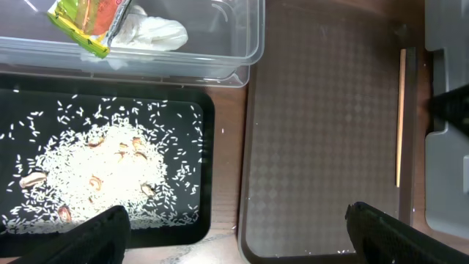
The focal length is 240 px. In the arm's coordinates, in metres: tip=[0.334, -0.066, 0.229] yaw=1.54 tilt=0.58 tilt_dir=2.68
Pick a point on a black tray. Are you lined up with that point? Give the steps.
Black tray: pixel (42, 90)
Spot straight below the gripper: (189, 167)
Gap right in the image ≈ -0.176 m
Gap up in the image ≈ 0.093 m
Image right, in the arm's axes = (cos(yaw), sin(yaw)) = (cos(1.54), sin(1.54)) = (0.031, 1.000)
Image up, in the arm's axes = (-sin(yaw), cos(yaw)) = (-1.000, 0.031)
Move = gap right · image right + gap up · image up = -0.176 · (0.031, 1.000) + 0.093 · (-1.000, 0.031) = (-0.098, -0.173) m
New position = tip + move = (0.334, -0.066) + (-0.098, -0.173) = (0.236, -0.239) m
Length of the move = √((-0.098)² + (-0.173)²) = 0.199 m
Lined up (within 0.02 m)? 0.199 ≥ 0.02, so no
